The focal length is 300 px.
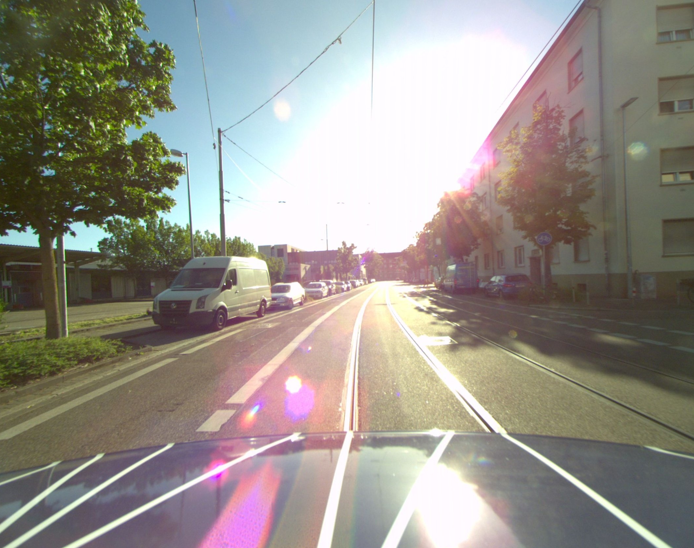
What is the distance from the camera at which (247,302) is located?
11.7 meters

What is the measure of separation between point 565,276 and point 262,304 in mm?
17329

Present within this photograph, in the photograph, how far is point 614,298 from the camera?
1376cm

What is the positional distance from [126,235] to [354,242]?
31.3 m

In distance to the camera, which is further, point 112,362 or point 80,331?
point 80,331

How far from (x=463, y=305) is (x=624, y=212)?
8.14 m

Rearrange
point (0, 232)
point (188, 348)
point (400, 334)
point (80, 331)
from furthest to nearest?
1. point (80, 331)
2. point (400, 334)
3. point (188, 348)
4. point (0, 232)

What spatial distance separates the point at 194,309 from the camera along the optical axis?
8994 millimetres

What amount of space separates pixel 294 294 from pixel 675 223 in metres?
18.7

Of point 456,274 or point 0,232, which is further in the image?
point 456,274

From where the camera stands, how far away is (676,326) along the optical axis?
805 cm

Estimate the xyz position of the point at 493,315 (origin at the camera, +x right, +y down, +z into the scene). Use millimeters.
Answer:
(5779, 1646, 11662)

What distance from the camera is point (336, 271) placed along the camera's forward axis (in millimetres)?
49812

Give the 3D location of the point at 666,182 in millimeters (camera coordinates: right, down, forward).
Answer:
(14766, -4177, 13738)

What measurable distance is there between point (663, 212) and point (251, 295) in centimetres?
1841

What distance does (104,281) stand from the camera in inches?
1250

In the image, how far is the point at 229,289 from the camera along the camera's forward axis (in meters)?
10.1

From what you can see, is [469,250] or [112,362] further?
[469,250]

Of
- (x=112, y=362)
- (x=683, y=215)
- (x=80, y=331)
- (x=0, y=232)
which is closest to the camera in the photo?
(x=0, y=232)

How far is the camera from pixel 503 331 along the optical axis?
860cm

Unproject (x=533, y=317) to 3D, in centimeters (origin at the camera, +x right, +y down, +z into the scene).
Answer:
(668, 158, 1058)

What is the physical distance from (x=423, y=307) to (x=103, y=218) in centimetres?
1378

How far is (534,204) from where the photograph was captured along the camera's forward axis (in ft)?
48.5
